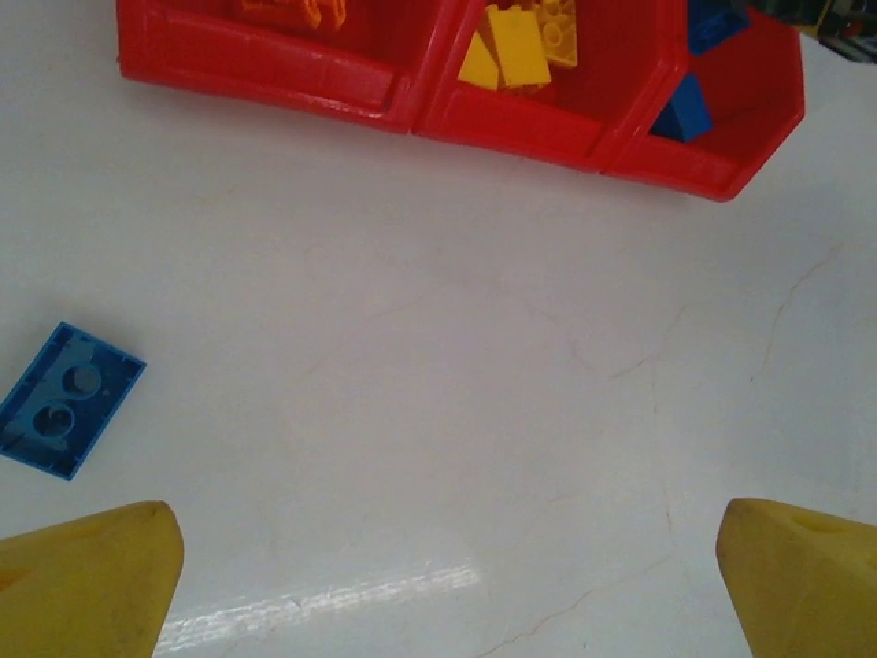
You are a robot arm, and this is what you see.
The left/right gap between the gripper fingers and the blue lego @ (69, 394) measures 13.3 centimetres left.
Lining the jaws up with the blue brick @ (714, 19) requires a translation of 15.3 centimetres right and 9.9 centimetres up.
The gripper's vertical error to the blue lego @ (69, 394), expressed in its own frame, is 3.1 centimetres down.
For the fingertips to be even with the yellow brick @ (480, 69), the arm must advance 22.5 centimetres.
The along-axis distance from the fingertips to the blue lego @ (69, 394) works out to 9.0 centimetres.
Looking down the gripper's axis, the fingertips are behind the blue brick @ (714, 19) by 28.0 centimetres.
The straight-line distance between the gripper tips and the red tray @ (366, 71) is 19.8 centimetres.
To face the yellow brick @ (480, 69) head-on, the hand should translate 1.7 centimetres right and 7.3 centimetres up.
